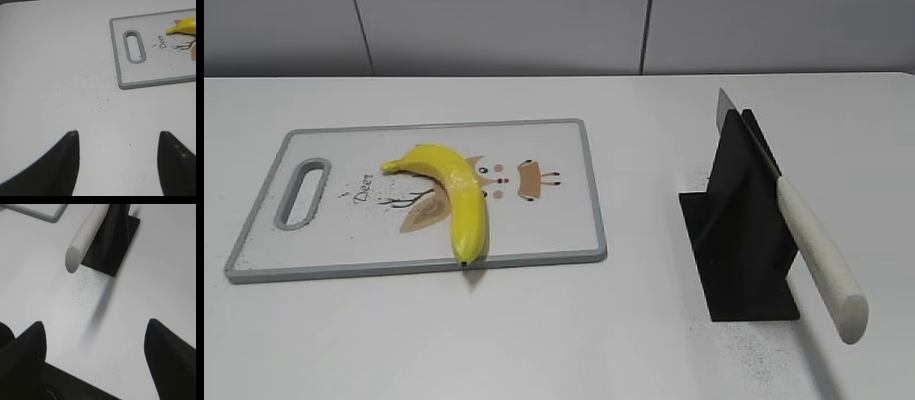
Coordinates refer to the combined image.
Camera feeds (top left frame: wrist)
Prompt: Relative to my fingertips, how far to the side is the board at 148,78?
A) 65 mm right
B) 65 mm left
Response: A

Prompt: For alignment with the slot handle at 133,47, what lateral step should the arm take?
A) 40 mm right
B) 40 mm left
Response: A

